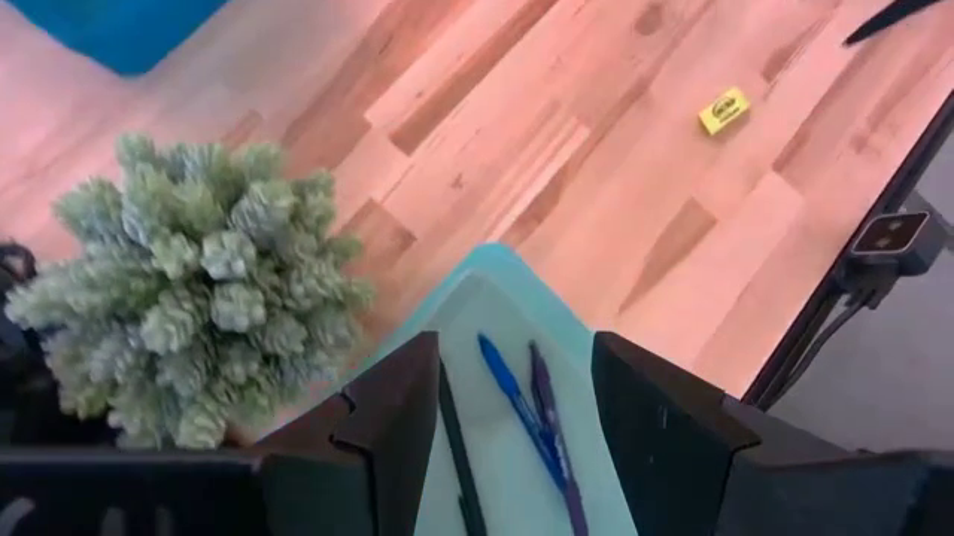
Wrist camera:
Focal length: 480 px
> is the purple pen seen at (541,386) on the right or left of the robot hand in this shot? Format: JSON
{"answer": "right"}
> Hey, can you tell me whether the yellow eraser is to the left of the gripper? Format: JSON
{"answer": false}
> Horizontal direction for moving the mint green bin seen at (492,298) to the yellow eraser? (left/right)
Format: JSON
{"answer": "right"}
> right or left: where does the yellow eraser have to go to get to the blue pen seen at (501,372)? Format: JSON
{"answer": "left"}
> Going by the picture alone, is the mint green bin seen at (492,298) up or down from the purple pen seen at (541,386)? One word. Format: JSON
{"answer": "up"}
